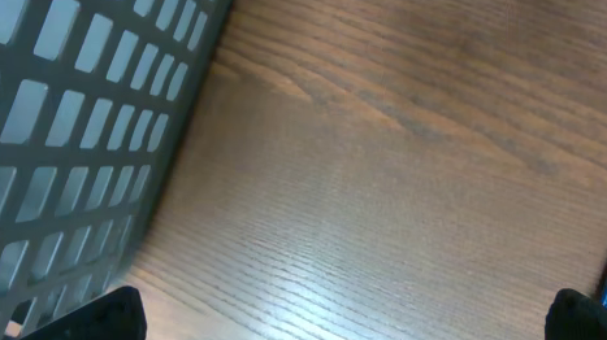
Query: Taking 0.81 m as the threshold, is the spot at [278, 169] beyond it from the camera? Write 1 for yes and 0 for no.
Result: 0
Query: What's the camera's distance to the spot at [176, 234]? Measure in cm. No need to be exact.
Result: about 34 cm
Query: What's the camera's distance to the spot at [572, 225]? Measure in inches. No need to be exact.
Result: about 11 in
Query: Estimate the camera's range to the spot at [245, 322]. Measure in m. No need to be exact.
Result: about 0.33 m
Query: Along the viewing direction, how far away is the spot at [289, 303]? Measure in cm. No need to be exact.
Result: about 32 cm
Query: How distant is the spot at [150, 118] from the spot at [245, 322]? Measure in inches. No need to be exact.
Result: about 7 in
